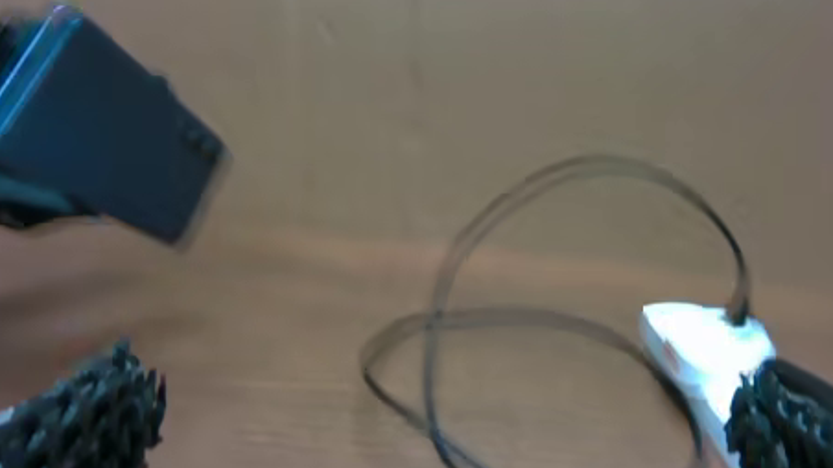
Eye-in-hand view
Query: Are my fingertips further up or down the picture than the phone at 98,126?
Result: Down.
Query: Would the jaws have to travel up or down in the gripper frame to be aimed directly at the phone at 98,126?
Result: Down.
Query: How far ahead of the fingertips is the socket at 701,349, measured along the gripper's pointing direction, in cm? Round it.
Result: Around 24 centimetres.
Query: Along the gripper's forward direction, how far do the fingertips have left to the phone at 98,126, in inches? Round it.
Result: Around 9 inches.
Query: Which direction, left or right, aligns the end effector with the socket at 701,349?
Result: Right.
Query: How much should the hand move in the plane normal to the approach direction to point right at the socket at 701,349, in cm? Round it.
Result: 16 centimetres to the right, then 20 centimetres down.
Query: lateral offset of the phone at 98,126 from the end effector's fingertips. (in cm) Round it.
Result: 19 centimetres to the left.
